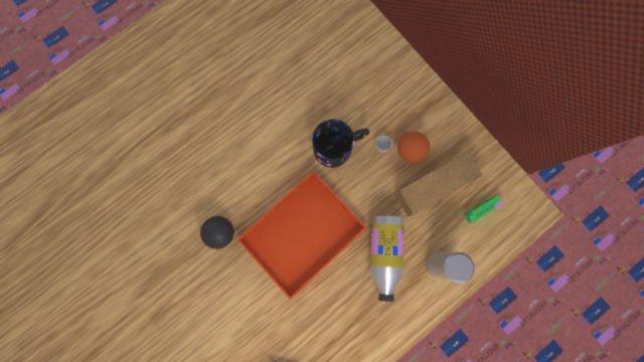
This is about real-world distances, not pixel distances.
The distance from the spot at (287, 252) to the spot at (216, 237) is 14.7 cm.
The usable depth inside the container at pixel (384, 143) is 2.2 cm.
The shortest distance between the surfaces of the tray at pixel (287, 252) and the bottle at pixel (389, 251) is 0.9 cm.
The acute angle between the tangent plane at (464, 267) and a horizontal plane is 0°.
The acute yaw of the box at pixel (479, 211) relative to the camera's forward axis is 60°.
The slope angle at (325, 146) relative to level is 0°.
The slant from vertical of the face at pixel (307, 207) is 90°.
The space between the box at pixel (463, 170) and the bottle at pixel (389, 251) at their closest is 1.6 cm.
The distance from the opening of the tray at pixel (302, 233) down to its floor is 2.8 cm.
